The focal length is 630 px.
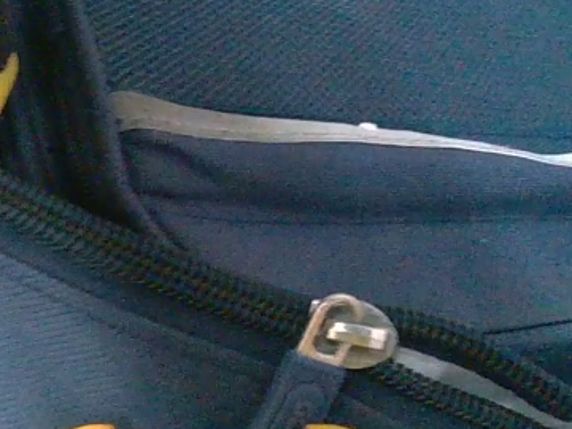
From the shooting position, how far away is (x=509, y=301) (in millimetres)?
151

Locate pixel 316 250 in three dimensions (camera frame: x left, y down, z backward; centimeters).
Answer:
(-0.7, 0.8, -14.2)

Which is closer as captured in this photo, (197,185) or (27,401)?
(27,401)

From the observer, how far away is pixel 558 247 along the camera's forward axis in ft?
0.543

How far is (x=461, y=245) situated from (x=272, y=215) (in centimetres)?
4.8

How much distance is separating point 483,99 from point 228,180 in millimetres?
83

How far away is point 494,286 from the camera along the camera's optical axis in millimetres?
152

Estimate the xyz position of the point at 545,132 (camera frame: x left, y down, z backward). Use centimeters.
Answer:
(-7.2, -2.3, -18.5)

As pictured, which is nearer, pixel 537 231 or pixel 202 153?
pixel 202 153

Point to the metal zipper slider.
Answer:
(345, 329)

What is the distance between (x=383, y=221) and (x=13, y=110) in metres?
0.087

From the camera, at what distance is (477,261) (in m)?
0.154

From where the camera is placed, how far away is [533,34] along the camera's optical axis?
8.06 inches

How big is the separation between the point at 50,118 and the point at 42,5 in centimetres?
2.6

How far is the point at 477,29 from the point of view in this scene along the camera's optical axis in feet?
0.636

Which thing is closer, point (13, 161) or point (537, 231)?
point (13, 161)

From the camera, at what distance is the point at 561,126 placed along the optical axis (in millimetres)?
189

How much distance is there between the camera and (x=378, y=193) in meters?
0.150

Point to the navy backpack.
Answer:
(371,7)
